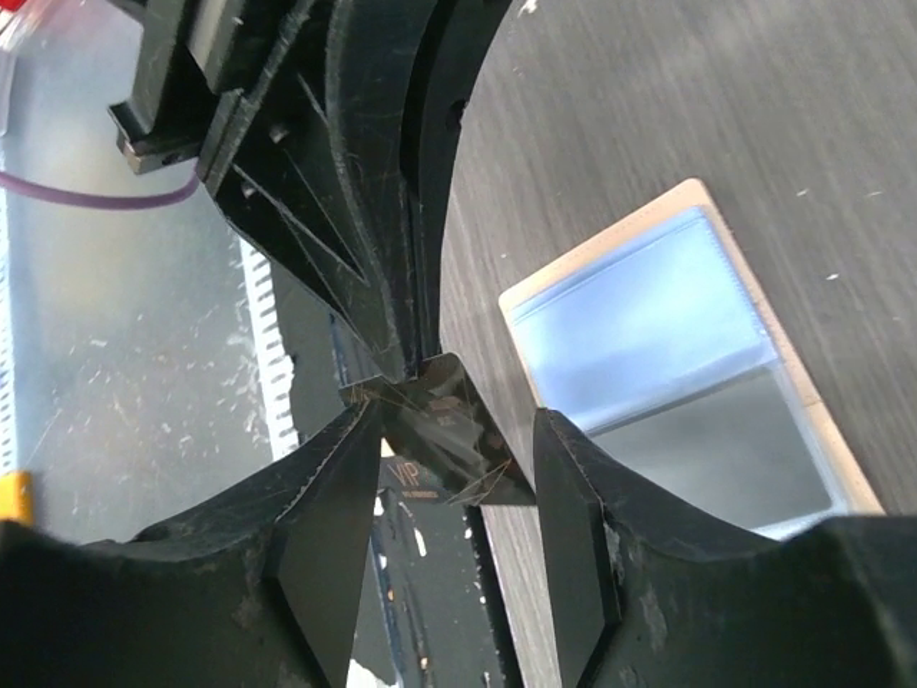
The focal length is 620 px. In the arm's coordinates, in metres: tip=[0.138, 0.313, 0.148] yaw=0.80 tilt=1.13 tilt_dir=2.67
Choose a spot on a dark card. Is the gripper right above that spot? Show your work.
Dark card: pixel (440, 437)
Where the gripper would land: (619, 429)
Offset right in the picture ≈ -0.019 m
Offset up in the picture ≈ -0.005 m
Picture right, in the arm's axes = (cos(yaw), sin(yaw)) = (cos(0.80), sin(0.80)) = (0.697, 0.717)
Picture up, in the arm's axes = (-sin(yaw), cos(yaw)) = (-0.717, 0.697)
Move = offset right × picture right + offset up × picture up = -0.019 × (0.697, 0.717) + (-0.005) × (-0.717, 0.697) = (-0.010, -0.017) m
Target = tip + move = (0.138, 0.313) + (-0.010, -0.017) = (0.128, 0.296) m
Length of the move = √((-0.010)² + (-0.017)²) = 0.01972 m
Lined up (within 0.02 m)? 0.01972 < 0.02, so yes
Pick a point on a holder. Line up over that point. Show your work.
Holder: pixel (785, 360)
Where the gripper would land: (619, 429)
Offset right in the picture ≈ 0.063 m
Offset up in the picture ≈ 0.024 m
Picture right, in the arm's axes = (cos(yaw), sin(yaw)) = (cos(0.80), sin(0.80)) = (0.697, 0.717)
Picture up, in the arm's axes = (-sin(yaw), cos(yaw)) = (-0.717, 0.697)
Move = offset right × picture right + offset up × picture up = 0.063 × (0.697, 0.717) + 0.024 × (-0.717, 0.697) = (0.027, 0.062) m
Target = tip + move = (0.138, 0.313) + (0.027, 0.062) = (0.165, 0.375) m
Length of the move = √(0.027² + 0.062²) = 0.068 m
Lined up before moving (within 0.02 m)? 0.068 ≥ 0.02, so no
